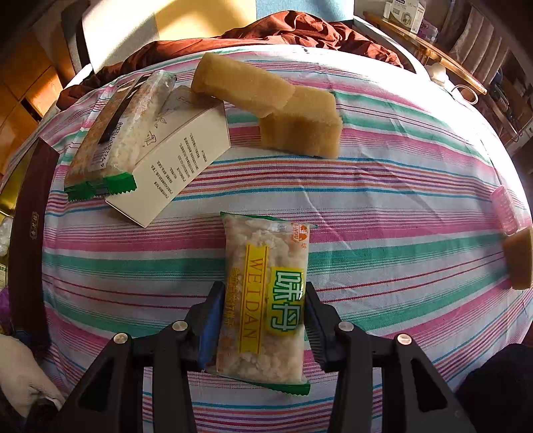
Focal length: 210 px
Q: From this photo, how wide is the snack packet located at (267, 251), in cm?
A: 4.1 centimetres
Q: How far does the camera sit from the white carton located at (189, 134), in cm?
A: 11.2 centimetres
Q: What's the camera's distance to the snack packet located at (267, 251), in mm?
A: 110 millimetres
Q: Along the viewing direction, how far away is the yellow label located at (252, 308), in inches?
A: 3.9 inches
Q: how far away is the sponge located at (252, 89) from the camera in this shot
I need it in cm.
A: 9.2 centimetres
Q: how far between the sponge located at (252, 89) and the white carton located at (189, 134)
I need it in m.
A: 0.048 metres
